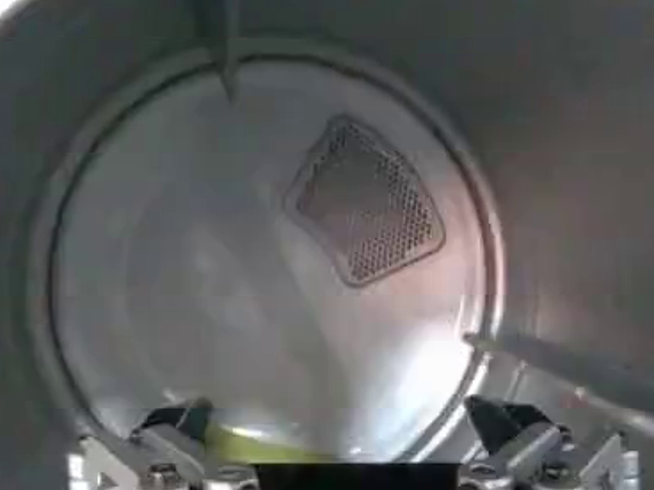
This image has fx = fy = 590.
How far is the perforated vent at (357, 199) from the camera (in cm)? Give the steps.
Real size ≈ 21.1 cm
Edges: (314, 145), (409, 263)
Size in pixels = √((409 - 314)² + (263 - 145)²) = 151 px
Distance = focal length × real size / size in pixels = 590 × 21.1 / 151 = 82.4 cm
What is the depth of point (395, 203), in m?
0.816
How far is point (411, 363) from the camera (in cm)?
83.9
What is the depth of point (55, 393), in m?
0.744
